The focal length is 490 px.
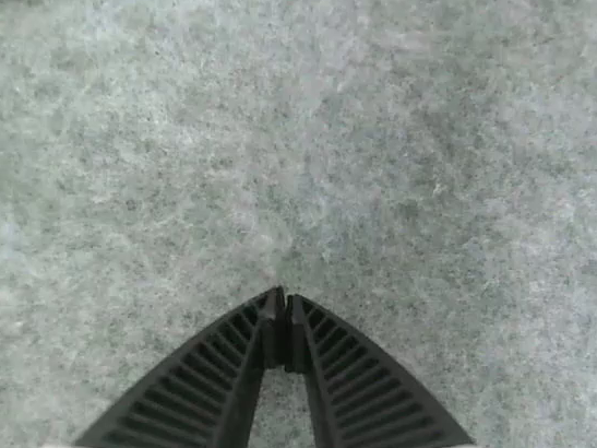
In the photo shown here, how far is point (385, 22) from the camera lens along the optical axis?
14.2cm

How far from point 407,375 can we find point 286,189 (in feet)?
0.201

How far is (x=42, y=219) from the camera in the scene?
132mm

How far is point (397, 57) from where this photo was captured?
0.462ft

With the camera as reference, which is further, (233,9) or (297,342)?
(233,9)

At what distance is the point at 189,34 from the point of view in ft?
0.455

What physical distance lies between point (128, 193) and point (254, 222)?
3.5 centimetres

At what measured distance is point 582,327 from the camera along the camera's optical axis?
0.442ft

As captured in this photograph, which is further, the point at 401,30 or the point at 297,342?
the point at 401,30

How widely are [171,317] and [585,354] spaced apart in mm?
111

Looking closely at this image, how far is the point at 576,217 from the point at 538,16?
0.195 ft

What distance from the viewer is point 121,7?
13.9 centimetres

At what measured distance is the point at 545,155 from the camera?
0.458 ft

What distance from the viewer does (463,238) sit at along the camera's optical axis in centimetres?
13.6

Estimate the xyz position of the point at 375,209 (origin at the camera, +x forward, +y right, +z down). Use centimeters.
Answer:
(13.6, 2.1, -0.4)

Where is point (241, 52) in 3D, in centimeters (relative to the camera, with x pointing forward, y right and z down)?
(13.9, -1.6, -4.8)

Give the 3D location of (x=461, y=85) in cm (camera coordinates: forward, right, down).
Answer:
(14.1, 4.6, -3.9)

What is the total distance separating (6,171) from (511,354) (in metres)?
0.143

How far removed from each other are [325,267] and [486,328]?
4.6cm

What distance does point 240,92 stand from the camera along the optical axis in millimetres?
138
